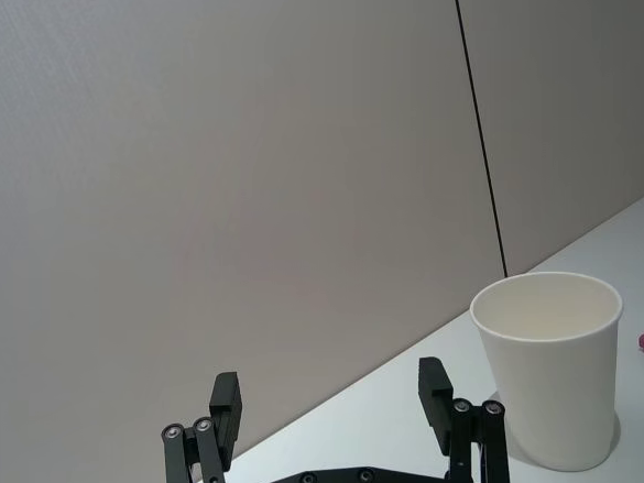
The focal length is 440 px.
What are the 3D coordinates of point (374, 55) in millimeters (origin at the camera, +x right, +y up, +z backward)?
(49, 174, -404)

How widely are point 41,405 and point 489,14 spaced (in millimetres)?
548

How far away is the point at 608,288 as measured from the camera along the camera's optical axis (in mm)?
266

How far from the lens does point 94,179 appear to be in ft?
0.997

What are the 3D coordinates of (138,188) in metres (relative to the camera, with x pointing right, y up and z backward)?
(-0.137, 0.039, -0.319)

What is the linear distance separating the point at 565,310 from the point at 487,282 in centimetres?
21.7

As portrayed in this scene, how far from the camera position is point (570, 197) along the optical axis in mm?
573

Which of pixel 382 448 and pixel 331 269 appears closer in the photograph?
pixel 382 448

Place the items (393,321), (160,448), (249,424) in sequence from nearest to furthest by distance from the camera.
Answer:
(160,448) → (249,424) → (393,321)

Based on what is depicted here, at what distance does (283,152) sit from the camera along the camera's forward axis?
372mm

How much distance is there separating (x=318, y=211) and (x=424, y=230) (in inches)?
5.05

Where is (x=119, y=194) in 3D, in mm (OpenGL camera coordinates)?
(-149, 35, -313)

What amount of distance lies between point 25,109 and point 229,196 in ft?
0.493

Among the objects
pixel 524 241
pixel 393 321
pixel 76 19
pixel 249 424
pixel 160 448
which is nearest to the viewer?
pixel 76 19

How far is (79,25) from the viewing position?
0.287 metres

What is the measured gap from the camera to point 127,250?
0.320 m

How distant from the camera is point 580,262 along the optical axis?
54.2 cm

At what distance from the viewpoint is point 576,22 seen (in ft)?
1.734

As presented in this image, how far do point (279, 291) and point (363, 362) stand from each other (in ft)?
0.408

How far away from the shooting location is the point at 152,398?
1.120ft

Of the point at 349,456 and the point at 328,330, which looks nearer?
the point at 349,456

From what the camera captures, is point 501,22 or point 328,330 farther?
point 501,22

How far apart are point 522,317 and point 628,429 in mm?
101
